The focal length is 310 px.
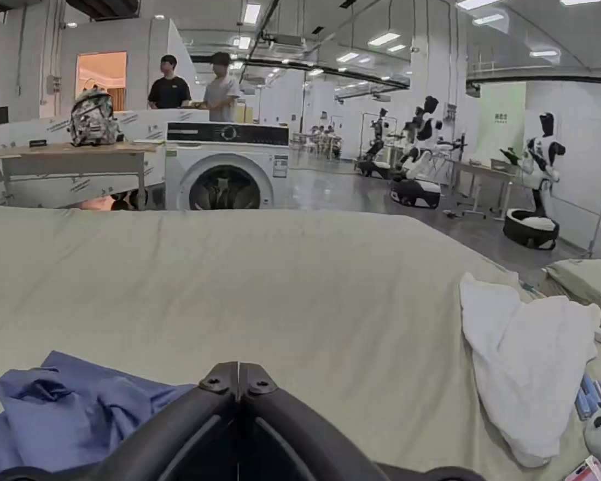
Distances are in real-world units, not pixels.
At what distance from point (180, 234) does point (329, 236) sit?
366mm

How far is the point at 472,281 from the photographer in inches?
23.65

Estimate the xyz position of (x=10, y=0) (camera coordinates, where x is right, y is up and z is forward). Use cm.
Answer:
(-472.6, 424.3, 253.4)

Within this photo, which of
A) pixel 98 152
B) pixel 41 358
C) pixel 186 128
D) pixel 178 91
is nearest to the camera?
pixel 41 358

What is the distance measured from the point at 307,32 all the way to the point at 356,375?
27.912 feet

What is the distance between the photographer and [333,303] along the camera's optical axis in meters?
0.489

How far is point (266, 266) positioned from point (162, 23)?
648.3cm

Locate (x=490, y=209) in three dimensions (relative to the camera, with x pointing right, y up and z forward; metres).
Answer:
(3.215, 0.477, 4.654)

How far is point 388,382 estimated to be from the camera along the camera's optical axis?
1.122 feet

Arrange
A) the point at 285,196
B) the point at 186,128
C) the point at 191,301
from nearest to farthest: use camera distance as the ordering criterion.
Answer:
the point at 191,301, the point at 186,128, the point at 285,196

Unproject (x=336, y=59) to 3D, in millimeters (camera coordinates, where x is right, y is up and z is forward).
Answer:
(1100, 4563, 7105)

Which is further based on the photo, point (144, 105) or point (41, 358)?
point (144, 105)

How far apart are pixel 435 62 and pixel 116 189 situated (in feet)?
21.272

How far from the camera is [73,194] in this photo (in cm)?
187.5

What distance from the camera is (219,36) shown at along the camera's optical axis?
21.062ft

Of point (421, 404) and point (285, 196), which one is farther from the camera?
point (285, 196)

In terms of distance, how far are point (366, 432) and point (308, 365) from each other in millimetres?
111

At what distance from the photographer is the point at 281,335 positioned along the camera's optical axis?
1.319 ft

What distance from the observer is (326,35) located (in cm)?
691.8

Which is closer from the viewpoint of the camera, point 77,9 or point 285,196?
point 285,196

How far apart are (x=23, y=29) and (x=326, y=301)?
22.951 feet

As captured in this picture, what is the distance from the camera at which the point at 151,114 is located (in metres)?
2.306

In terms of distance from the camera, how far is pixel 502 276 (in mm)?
667
